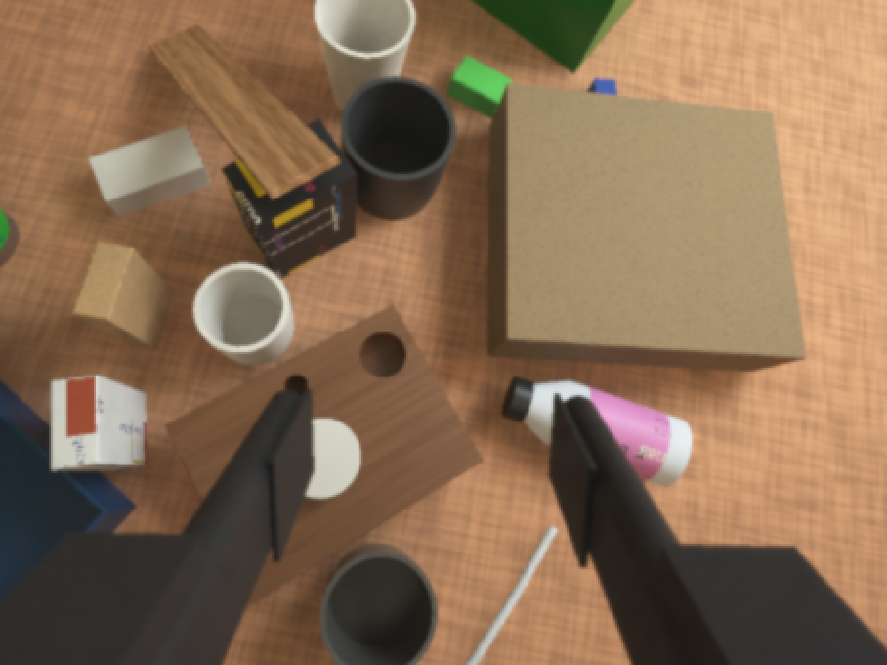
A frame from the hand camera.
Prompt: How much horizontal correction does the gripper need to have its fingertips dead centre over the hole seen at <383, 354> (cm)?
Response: 6.6

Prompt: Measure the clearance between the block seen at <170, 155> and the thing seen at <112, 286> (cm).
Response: 5.9

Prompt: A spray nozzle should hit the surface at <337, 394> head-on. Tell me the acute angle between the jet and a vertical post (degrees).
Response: 0

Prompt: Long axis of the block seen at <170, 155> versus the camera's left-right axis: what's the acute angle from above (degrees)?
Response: 26

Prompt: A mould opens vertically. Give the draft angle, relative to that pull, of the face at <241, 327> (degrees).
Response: 90

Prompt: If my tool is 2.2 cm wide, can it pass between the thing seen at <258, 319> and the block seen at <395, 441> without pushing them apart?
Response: No

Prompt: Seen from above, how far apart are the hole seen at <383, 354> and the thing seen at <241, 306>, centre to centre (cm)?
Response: 9.4

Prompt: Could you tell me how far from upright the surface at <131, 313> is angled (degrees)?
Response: 0

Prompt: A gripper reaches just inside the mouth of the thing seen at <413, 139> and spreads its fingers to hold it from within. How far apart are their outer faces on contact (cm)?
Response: 7.1

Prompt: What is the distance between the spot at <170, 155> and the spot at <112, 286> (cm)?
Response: 13.5

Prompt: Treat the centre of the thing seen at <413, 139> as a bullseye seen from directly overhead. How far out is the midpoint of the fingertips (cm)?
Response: 21.5

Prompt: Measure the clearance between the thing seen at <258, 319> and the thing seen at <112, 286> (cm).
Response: 3.3

